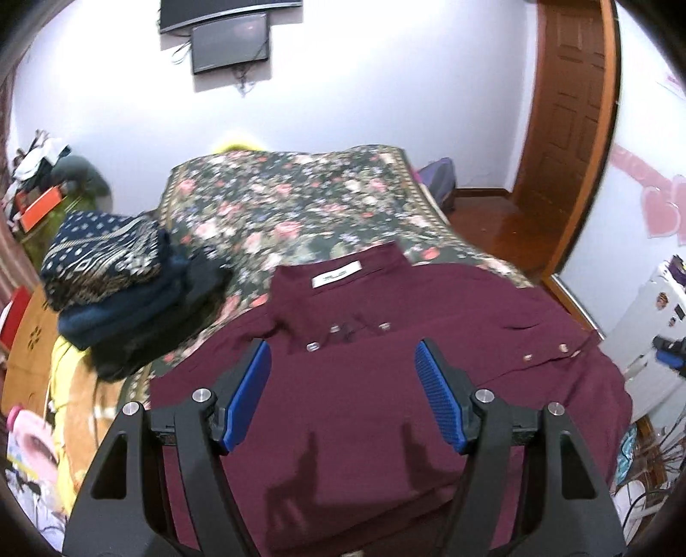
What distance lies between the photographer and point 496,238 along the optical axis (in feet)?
4.576

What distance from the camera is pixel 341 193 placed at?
24.79 inches

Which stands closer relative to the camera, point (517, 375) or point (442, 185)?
point (517, 375)

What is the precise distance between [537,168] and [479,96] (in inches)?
26.36

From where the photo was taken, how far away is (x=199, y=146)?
3.581ft

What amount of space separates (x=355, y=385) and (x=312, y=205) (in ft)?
1.471

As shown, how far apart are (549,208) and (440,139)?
93.4 centimetres

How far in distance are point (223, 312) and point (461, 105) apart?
1744 millimetres

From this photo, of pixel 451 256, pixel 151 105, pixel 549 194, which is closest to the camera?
pixel 451 256

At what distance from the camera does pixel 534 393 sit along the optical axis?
0.172m

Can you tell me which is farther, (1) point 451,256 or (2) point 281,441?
(1) point 451,256

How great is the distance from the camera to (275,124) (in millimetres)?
1157

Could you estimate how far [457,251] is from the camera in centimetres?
36.8

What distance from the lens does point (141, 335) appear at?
28.8 centimetres

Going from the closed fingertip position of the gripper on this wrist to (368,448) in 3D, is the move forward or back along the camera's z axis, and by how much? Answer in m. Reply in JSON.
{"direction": "forward", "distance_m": 0.043}

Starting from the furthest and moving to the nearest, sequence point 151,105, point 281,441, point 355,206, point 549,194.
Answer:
point 549,194 > point 151,105 > point 355,206 > point 281,441

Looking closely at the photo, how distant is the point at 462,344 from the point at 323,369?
13.7 cm

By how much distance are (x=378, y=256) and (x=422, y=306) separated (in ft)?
0.291

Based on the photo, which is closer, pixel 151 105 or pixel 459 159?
pixel 151 105

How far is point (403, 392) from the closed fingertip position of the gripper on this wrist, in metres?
0.111

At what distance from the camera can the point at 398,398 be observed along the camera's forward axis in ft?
0.666

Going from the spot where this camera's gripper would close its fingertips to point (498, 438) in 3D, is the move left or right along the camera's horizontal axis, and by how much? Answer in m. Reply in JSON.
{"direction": "right", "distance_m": 0.042}

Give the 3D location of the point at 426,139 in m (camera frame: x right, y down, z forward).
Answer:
(0.515, -0.851, 1.424)

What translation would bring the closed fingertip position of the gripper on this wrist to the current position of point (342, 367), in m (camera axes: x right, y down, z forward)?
(0.000, 0.051, 0.110)

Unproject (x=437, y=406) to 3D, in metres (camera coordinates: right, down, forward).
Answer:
(0.033, 0.046, 0.081)

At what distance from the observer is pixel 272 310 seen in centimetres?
29.0

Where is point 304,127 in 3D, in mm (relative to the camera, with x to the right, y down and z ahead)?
(-203, -780, 1206)
